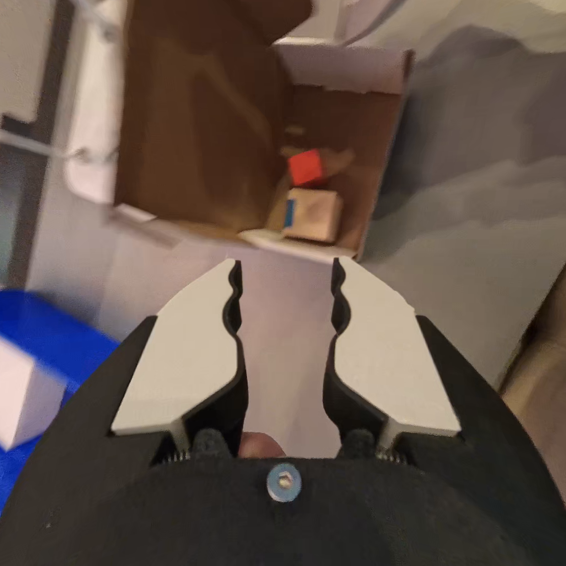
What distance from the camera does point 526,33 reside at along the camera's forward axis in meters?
0.210

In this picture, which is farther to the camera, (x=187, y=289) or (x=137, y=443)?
(x=187, y=289)

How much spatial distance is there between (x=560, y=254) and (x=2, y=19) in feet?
2.341

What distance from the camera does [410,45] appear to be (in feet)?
0.775

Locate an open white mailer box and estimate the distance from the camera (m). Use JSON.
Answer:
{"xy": [346, 69], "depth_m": 0.228}

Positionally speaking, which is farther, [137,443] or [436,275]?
[436,275]

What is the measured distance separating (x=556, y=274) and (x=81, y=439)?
298 mm

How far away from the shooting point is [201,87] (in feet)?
0.575

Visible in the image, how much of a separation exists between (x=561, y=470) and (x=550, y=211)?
0.203 metres

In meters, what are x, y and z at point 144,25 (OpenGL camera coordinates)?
(-0.066, 0.122, -0.137)

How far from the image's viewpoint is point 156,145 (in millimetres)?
162

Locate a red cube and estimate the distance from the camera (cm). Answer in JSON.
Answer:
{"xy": [304, 167], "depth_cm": 24.8}

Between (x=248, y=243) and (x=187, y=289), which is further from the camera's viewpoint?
(x=248, y=243)

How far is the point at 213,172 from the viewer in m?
0.205

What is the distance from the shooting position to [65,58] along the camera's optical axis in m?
0.367

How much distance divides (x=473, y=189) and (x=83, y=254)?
450 mm

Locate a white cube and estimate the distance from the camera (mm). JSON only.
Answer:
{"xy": [12, 385], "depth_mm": 369}

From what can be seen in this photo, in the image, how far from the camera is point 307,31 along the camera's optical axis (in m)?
0.263

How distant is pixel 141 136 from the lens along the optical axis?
0.152m

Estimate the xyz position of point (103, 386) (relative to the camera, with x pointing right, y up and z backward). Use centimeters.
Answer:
(-4.4, -2.5, -7.0)
